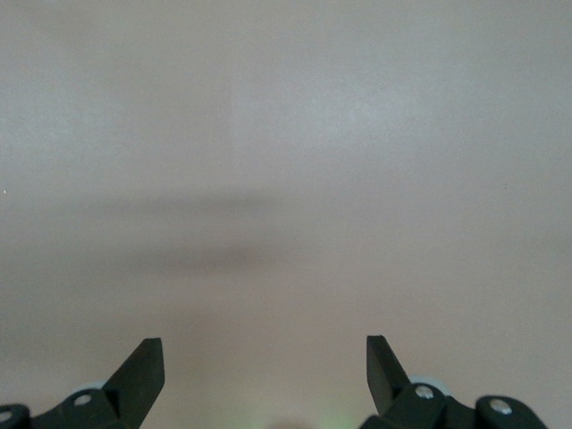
> Estimate depth: the surface at (149, 260). No need to be exact. Tell me briefly.
I'd estimate 63 cm.
> Need the farther of the surface at (56, 48) and the surface at (172, 365) from the camera. Tell me briefly.
The surface at (172, 365) is deeper.
> Can you tell how far the surface at (276, 279) is from the camera? No need to be exact. Tell me briefly.
63 cm from the camera.
> Report the depth value at the surface at (47, 170). No need to be exact. Tell me briefly.
That's 60 cm.
> Let me know the depth of the surface at (408, 328). No need to be exact. Tell me briefly.
64 cm.
> Length of the straight line joining the surface at (149, 260) and the surface at (408, 328)? No need to be exact. Tell me briefly.
I get 50 cm.
> What's the depth to the surface at (293, 219)? No need to be exact. Tell me briefly.
Roughly 61 cm from the viewpoint.
